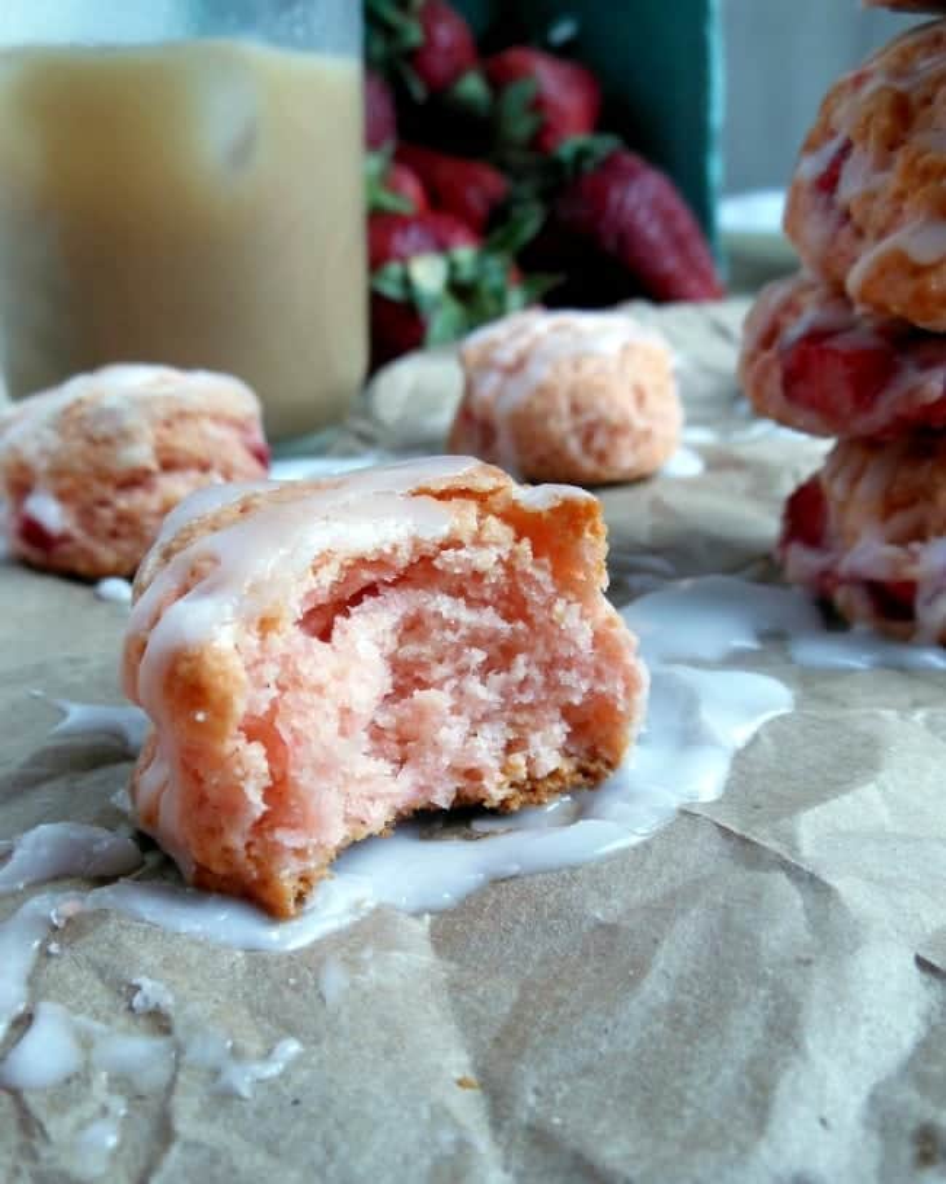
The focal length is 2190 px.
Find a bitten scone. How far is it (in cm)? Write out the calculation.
Location: (368, 663)
Edge pixels: (150, 737), (604, 584)
Size in pixels = √((604 - 150)² + (737 - 584)²) = 479 px
Physical size ≈ 4.8 cm
Distance from the camera = focal length · physical size / size in pixels = 2190 · 4.8 / 479 = 21.9 cm
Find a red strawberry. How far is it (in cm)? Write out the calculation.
Location: (641, 227)
Edge pixels: (581, 175), (719, 296)
Size in pixels = √((719 - 581)² + (296 - 175)²) = 184 px
Physical size ≈ 3.6 cm
Distance from the camera = focal length · physical size / size in pixels = 2190 · 3.6 / 184 = 42.8 cm
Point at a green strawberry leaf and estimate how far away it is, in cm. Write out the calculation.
Location: (584, 153)
Edge pixels: (559, 165), (619, 139)
Size in pixels = √((619 - 559)² + (165 - 139)²) = 65 px
Physical size ≈ 1.3 cm
Distance from the camera = focal length · physical size / size in pixels = 2190 · 1.3 / 65 = 43.8 cm
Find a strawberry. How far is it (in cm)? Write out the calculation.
Location: (440, 278)
Edge pixels: (371, 300), (533, 232)
Size in pixels = √((533 - 371)² + (300 - 232)²) = 176 px
Physical size ≈ 3.2 cm
Distance from the camera = focal length · physical size / size in pixels = 2190 · 3.2 / 176 = 39.8 cm
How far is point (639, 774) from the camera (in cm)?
22.7
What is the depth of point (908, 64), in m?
0.245
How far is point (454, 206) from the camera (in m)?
0.420
